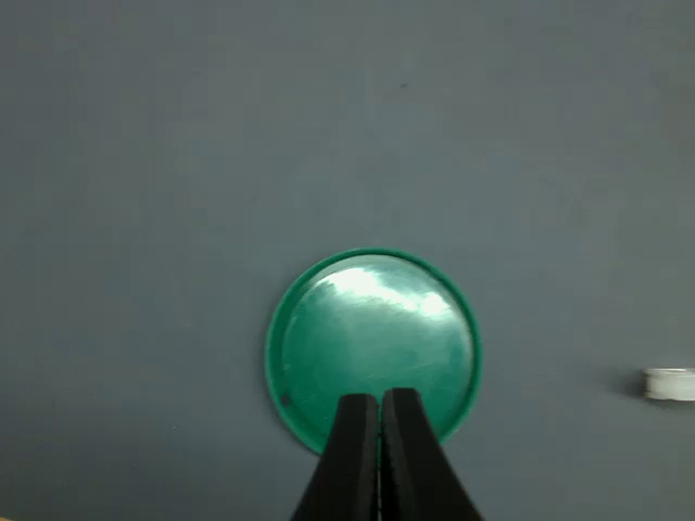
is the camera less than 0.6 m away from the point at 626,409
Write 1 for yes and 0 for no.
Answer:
1
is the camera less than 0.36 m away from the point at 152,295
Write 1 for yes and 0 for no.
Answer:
1
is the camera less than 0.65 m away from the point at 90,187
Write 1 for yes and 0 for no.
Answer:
1
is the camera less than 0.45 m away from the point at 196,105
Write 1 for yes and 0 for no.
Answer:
1
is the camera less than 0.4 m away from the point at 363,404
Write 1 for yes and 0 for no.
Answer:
1
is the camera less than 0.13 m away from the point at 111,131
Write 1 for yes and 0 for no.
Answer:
0
